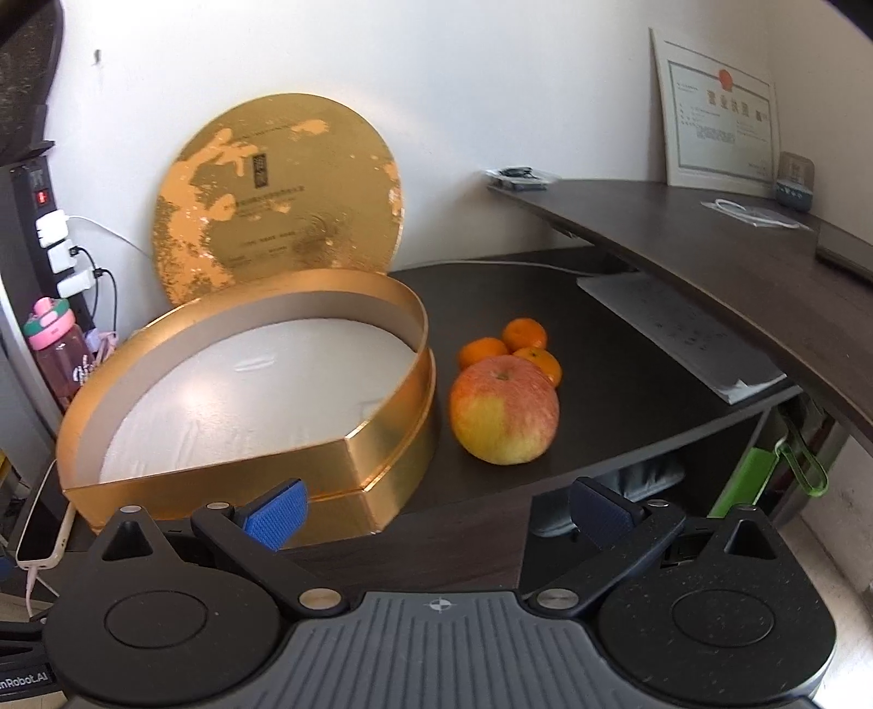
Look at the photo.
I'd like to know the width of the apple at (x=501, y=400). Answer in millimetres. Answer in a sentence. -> The apple at (x=501, y=400) is approximately 75 millimetres in width.
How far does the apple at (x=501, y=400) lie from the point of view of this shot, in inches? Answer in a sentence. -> The estimated depth of the apple at (x=501, y=400) from the camera is 10.3 inches.
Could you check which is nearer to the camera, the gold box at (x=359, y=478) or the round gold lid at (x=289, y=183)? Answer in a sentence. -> Of the gold box at (x=359, y=478) and the round gold lid at (x=289, y=183), nearest the camera position is the gold box.
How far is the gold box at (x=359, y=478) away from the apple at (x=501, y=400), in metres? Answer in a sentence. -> Measured in 3D, the distance from the gold box at (x=359, y=478) to the apple at (x=501, y=400) is 0.103 metres.
